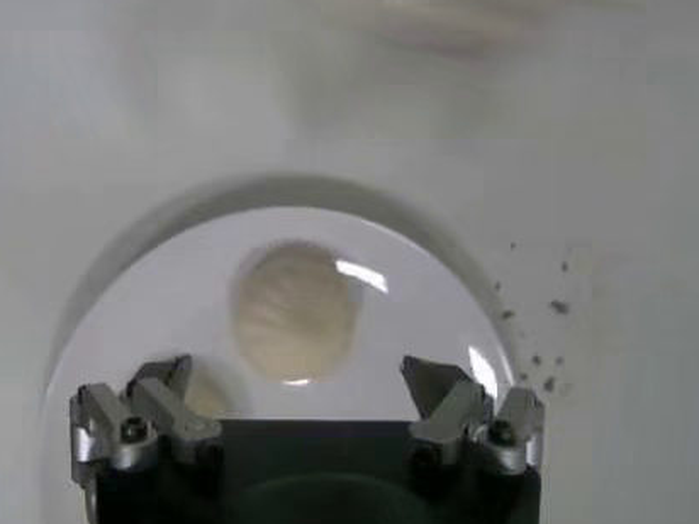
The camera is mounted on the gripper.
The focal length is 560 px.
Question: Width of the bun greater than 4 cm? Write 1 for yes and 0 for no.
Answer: 1

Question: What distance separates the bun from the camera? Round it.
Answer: Approximately 34 cm.

